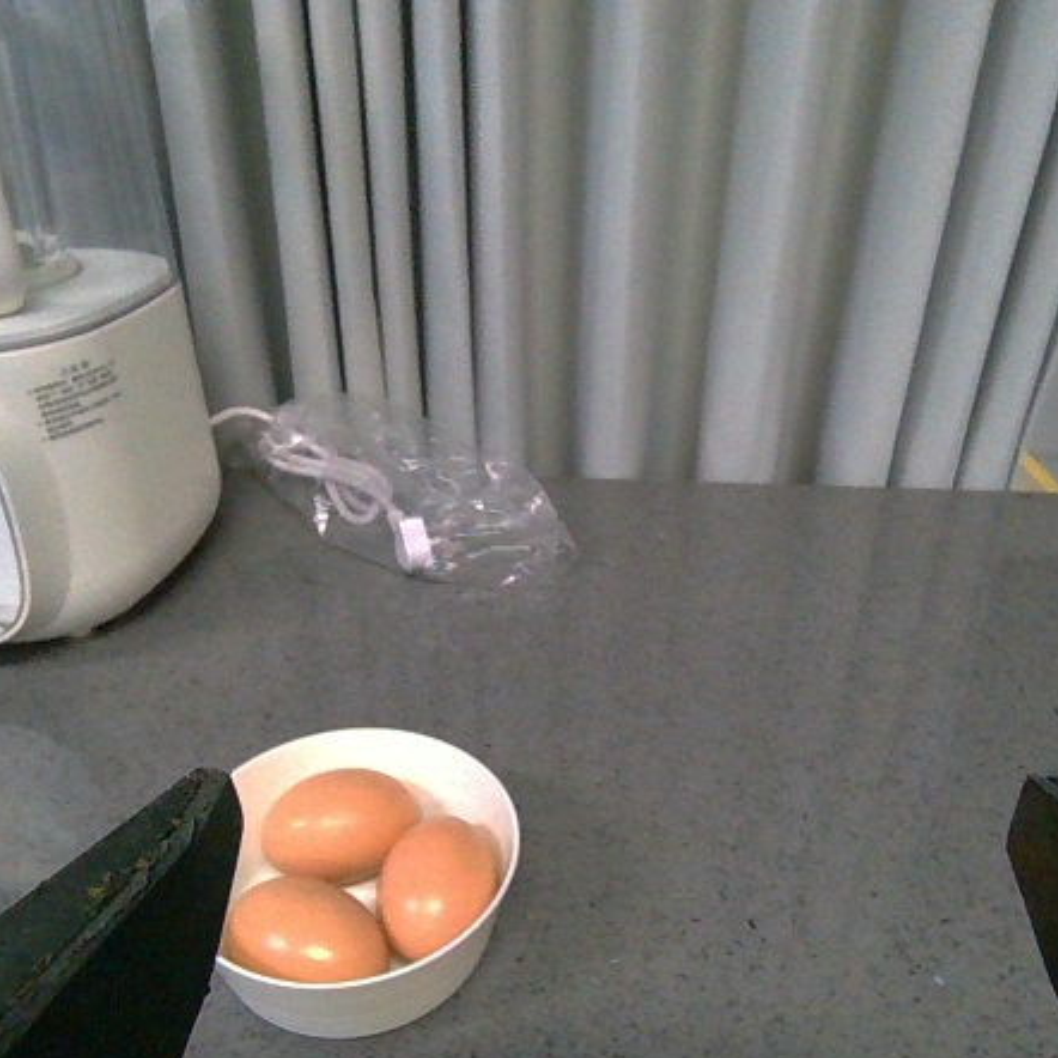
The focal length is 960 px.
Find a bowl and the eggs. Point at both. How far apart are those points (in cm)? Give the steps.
Bowl: at (362, 999), depth ~ 29.3 cm
Eggs: at (338, 819), depth ~ 35.1 cm
Offset in the image plane ~ 4.5 cm
Depth offset = 35.1 - 29.3 = 5.8 cm
Distance = sqrt(offset in the image plane**2 + depth offset**2) = sqrt(4.5**2 + 5.8**2) = 7.3 cm
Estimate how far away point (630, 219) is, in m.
0.632
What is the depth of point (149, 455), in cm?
50.8
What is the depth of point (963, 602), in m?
0.575
